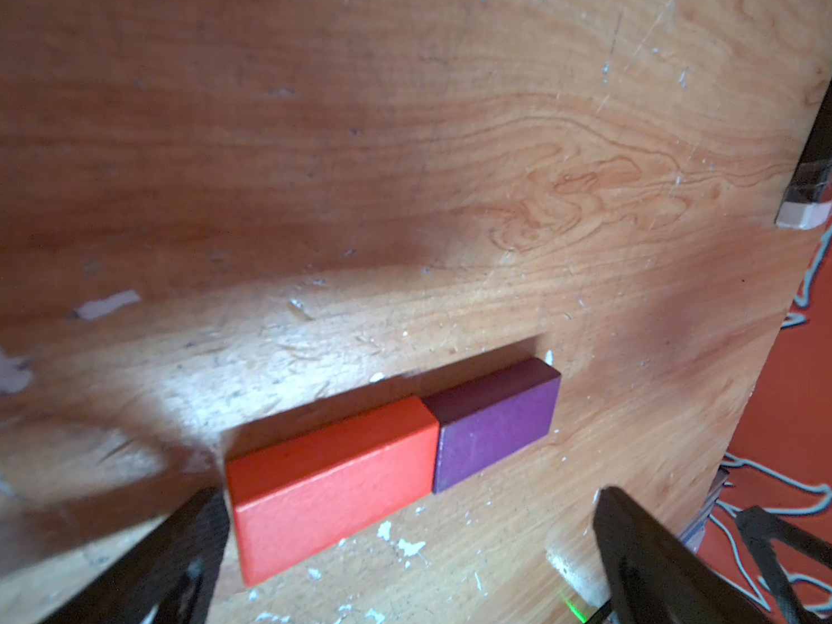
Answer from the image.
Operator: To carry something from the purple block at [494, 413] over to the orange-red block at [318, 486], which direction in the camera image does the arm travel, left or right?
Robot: left
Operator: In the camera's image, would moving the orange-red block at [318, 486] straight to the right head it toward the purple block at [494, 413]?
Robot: yes
